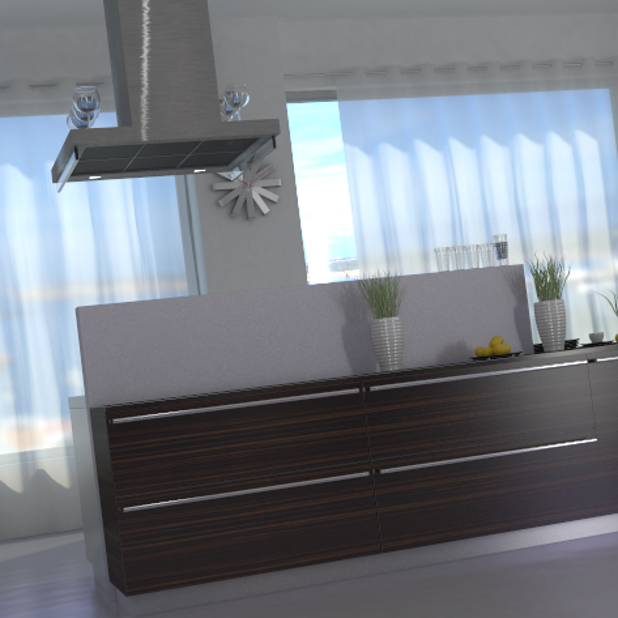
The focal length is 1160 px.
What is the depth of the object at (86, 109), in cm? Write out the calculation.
Edge pixels: (85, 85), (85, 128)
Physical size: about 19.9 cm
Size in the image = 128 - 85 = 43 px
Distance from the camera = focal length * physical size / size in the image = 1160 * 19.9 / 43 = 536.8 cm
